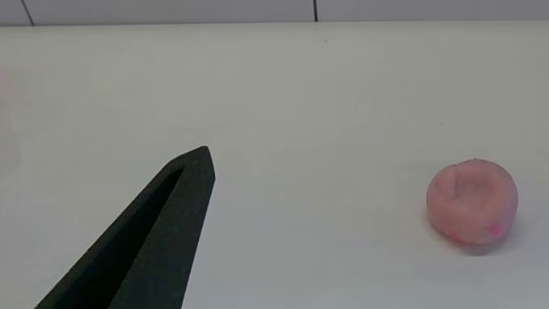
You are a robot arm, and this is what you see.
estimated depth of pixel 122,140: 0.490 m
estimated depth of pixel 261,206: 0.389 m
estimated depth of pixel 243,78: 0.566 m
